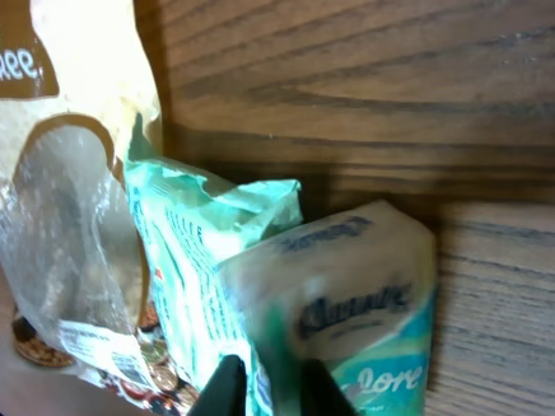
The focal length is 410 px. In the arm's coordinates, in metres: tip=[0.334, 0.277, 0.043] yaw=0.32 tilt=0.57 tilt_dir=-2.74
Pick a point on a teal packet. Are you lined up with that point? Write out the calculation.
Teal packet: at (330, 288)
Going straight down, the gripper lands at: (284, 378)
Error right in the image: about 0.005 m
Error up in the image: about 0.021 m
Image right, in the arm's axes = (cos(yaw), sin(yaw)) = (cos(0.32), sin(0.32)) = (0.949, 0.315)
Image up, in the arm's axes = (-sin(yaw), cos(yaw)) = (-0.315, 0.949)
Move = error right * image right + error up * image up = 0.005 * (0.949, 0.315) + 0.021 * (-0.315, 0.949) = (-0.002, 0.022) m
Target = tip + move = (0.334, 0.277) + (-0.002, 0.022) = (0.332, 0.299) m
Distance to move = sqrt((-0.002)^2 + 0.022^2) = 0.022 m
Lined up (within 0.02 m)? 0.022 >= 0.02, so no
